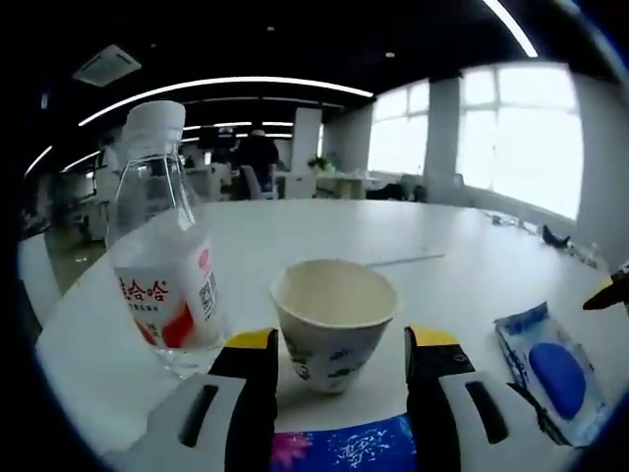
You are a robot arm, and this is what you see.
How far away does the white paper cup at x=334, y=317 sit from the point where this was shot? 14.1 cm
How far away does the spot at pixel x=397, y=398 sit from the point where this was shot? 11.7 cm
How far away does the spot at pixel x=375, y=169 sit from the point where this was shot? 408.7 cm
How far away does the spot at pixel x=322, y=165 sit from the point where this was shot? 327.1 cm
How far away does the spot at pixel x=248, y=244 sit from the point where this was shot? 36.5 cm
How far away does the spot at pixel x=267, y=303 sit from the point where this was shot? 21.6 cm
